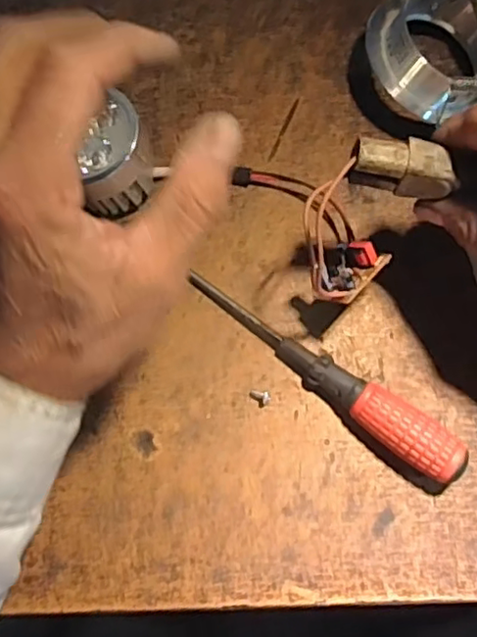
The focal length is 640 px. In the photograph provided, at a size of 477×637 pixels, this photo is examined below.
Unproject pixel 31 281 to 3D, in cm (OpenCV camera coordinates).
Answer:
(-6.5, -1.2, 20.3)

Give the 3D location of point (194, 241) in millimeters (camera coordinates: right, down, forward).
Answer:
(-15, -26, 218)

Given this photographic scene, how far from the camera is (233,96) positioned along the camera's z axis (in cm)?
36.1

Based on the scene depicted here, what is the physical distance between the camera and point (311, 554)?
30.4cm

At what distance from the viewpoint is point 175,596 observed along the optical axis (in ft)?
0.982

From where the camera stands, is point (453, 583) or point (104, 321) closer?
point (104, 321)

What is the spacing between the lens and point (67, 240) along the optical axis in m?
0.200

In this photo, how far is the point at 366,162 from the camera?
0.841 ft

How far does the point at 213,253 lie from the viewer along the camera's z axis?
0.337 metres

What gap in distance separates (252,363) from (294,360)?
2.2cm

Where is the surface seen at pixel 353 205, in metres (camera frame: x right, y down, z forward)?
(0.063, -0.062, 0.347)

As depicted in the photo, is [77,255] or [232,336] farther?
[232,336]

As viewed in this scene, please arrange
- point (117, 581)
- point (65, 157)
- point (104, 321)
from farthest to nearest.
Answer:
point (117, 581)
point (104, 321)
point (65, 157)

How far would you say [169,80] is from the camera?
36.3cm

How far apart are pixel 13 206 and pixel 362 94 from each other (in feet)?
0.785

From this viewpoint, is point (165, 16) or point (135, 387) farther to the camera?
point (165, 16)

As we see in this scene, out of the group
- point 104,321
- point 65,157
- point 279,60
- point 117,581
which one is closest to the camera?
point 65,157

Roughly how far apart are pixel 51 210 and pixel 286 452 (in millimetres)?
176

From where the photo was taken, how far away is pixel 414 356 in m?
0.326

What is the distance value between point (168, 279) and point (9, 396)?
0.068 m

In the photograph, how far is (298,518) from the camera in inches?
12.10

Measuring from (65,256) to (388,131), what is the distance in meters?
0.224
